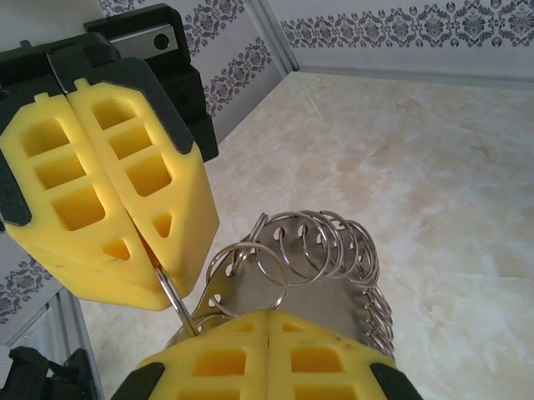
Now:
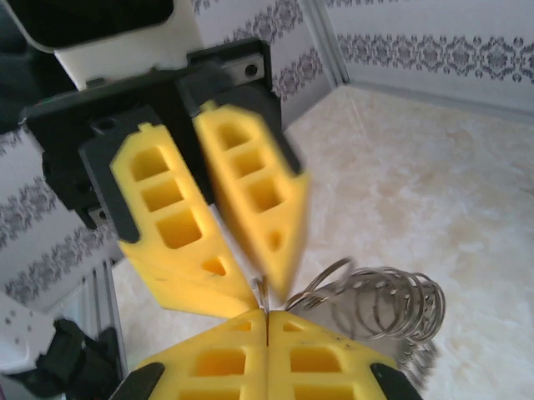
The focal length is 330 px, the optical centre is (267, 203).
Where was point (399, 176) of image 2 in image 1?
[356, 151]
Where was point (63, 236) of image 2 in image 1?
[18, 262]
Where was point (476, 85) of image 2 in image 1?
[419, 55]
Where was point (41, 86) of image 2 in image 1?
out of view
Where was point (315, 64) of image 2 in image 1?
[263, 53]
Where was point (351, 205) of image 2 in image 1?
[313, 186]
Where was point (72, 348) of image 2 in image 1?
[34, 379]
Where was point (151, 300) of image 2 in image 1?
[121, 314]
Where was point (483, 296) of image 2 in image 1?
[449, 254]
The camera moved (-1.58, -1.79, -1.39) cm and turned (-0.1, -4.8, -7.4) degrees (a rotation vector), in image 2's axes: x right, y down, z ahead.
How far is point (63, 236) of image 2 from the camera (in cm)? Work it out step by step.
In image 1: (18, 262)
Lens distortion: small
With the camera's turn undone = (18, 262) rotated by (0.1, 4.8, 7.4) degrees = (54, 229)
Disparity in x = 54 − 63 = -9 px, too small to triangulate
Estimated depth ≈ 70.8 cm
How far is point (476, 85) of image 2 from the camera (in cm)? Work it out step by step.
In image 1: (419, 55)
Lens distortion: small
With the camera's turn undone = (419, 55) rotated by (0.1, 4.8, 7.4) degrees = (473, 71)
Disparity in y = 71 − 85 = -14 px
Pixels from centre = 71 − 203 = -132 px
Depth = (focal length × move down − pixels from centre × move ahead) / disparity = (330 × (-1.79) − (-132) × (-1.39)) / (-14) = (-590.7 − 183.48) / (-14) = -774.18 / (-14) = 55.3 cm
